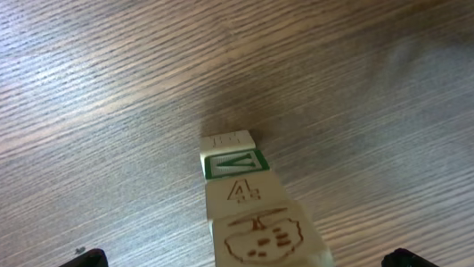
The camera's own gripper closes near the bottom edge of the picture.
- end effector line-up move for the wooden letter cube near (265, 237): 0.005 metres to the right and 0.014 metres up
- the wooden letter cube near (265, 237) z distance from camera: 0.085 metres
